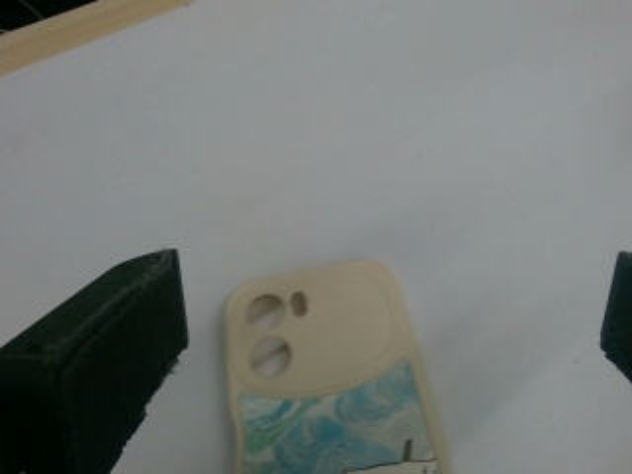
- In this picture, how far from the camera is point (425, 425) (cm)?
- about 17.1cm
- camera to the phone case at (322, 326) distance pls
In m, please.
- about 0.197m
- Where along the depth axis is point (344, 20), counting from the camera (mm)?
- about 339mm
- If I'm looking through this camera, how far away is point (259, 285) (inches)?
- about 8.4in
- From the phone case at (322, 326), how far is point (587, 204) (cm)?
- about 16.7cm
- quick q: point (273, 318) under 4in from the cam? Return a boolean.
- false
